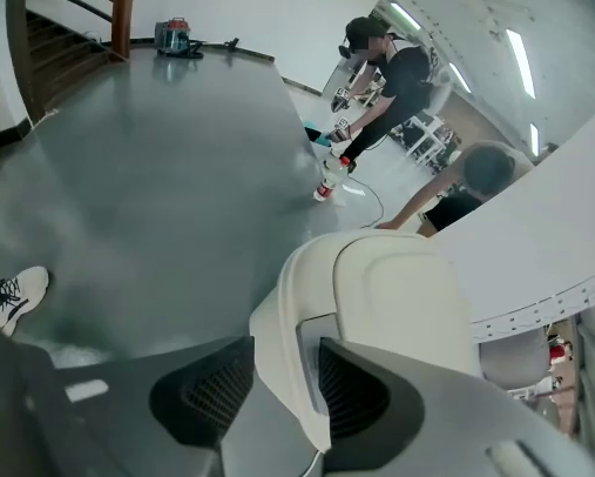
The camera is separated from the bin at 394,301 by 14.0 cm.
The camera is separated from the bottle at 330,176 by 73.6 cm.
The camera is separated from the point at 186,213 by 53.3 cm.
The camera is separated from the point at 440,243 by 34.4 cm.
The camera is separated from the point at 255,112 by 107.8 cm.
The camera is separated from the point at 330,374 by 8.8 cm.
